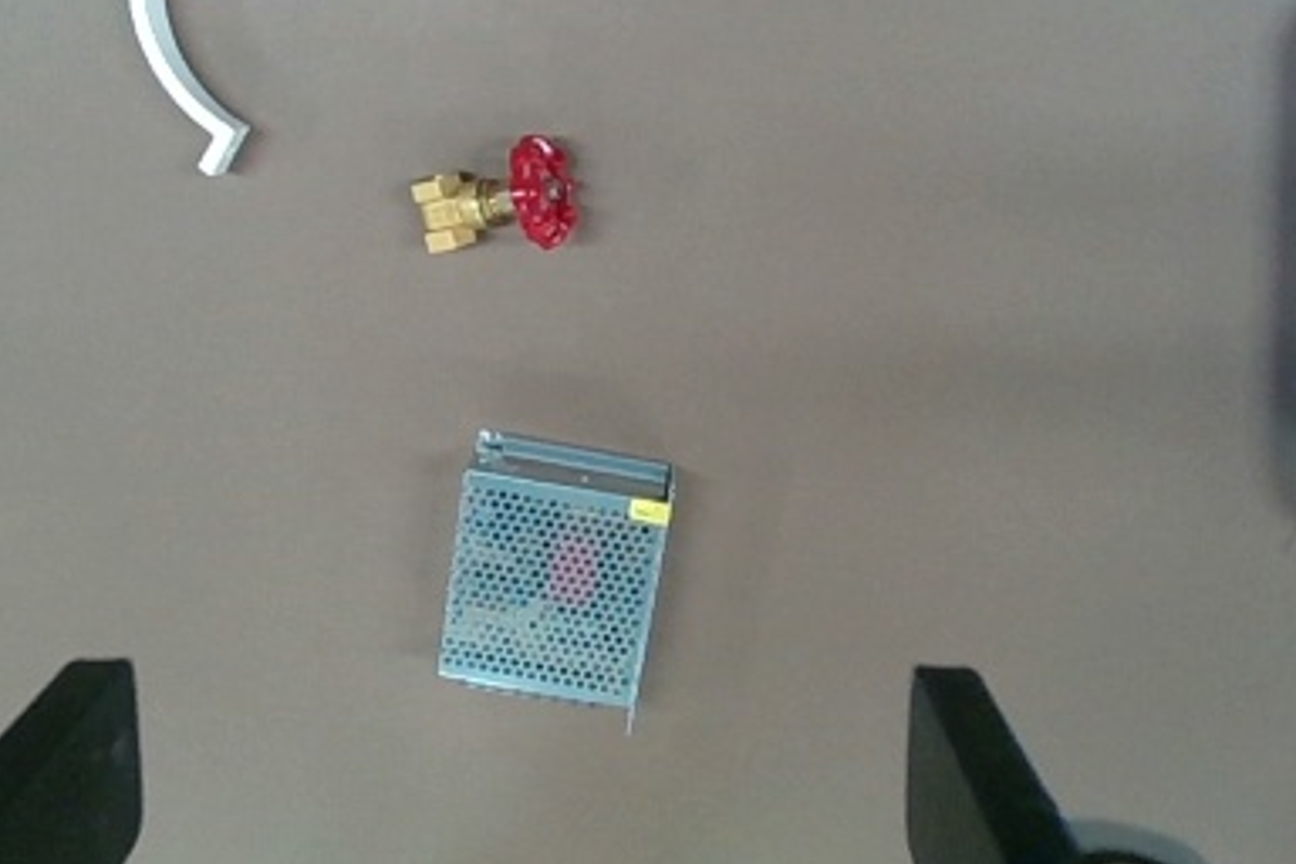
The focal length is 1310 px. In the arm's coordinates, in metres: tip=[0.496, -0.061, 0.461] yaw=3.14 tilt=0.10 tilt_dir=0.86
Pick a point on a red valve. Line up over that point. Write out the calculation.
Red valve: pixel (545, 187)
Going straight down, the gripper lands at: (644, 216)
Gap right in the image ≈ -0.043 m
Gap up in the image ≈ 0.020 m
Image right, in the arm's axes = (cos(yaw), sin(yaw)) = (cos(3.14), sin(3.14)) = (-1.000, 0.002)
Image up, in the arm's axes = (-sin(yaw), cos(yaw)) = (-0.002, -1.000)
Move = gap right × image right + gap up × image up = -0.043 × (-1.000, 0.002) + 0.020 × (-0.002, -1.000) = (0.043, -0.020) m
Target = tip + move = (0.496, -0.061) + (0.043, -0.020) = (0.539, -0.081) m
Length of the move = √(0.043² + (-0.020)²) = 0.047 m
Already lined up (within 0.02 m)? 0.047 ≥ 0.02, so no
